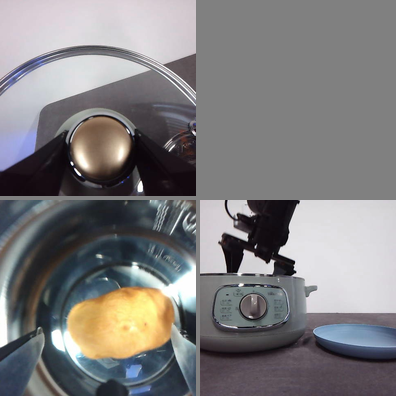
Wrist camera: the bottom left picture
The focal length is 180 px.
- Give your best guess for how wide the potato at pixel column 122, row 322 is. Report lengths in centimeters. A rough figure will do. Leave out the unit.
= 6
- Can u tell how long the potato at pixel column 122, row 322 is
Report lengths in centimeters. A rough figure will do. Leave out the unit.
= 9
